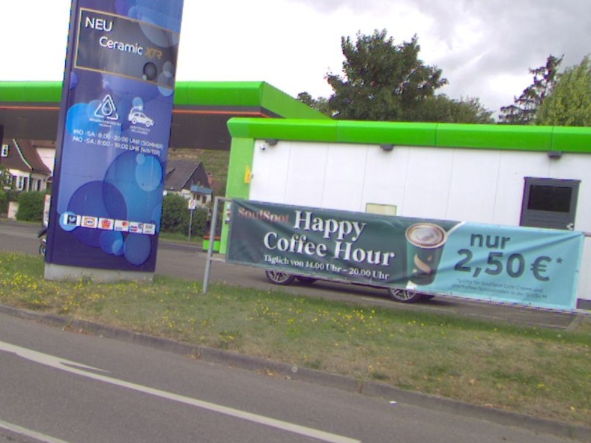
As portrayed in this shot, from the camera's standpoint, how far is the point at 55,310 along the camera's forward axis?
1022 cm

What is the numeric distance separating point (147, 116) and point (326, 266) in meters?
4.25

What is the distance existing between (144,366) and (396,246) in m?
4.42

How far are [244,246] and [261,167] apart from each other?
11.4m

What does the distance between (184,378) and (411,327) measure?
3967 mm

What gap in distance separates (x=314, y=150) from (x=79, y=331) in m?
13.8

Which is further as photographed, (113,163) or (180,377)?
(113,163)

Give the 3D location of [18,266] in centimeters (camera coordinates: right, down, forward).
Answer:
(-521, 82, 1327)

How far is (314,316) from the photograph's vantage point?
35.7 ft

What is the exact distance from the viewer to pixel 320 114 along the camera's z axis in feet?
90.3

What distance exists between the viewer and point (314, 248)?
11.3 m

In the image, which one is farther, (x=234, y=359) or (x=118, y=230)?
(x=118, y=230)

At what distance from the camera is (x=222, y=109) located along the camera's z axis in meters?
23.5

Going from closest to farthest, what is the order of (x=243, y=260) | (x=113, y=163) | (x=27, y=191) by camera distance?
1. (x=243, y=260)
2. (x=113, y=163)
3. (x=27, y=191)

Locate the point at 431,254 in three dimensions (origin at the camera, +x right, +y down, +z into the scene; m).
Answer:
(1.84, 0.46, 10.79)

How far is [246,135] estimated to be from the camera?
75.8 ft

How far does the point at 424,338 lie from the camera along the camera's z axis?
9824 millimetres

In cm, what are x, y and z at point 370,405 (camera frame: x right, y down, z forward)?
(74, 181, 774)

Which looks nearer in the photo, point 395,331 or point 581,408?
point 581,408

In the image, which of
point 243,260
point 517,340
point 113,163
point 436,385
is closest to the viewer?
point 436,385

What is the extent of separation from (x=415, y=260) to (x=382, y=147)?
11.1 metres

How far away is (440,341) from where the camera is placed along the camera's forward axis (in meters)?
9.73

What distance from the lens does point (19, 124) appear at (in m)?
32.0
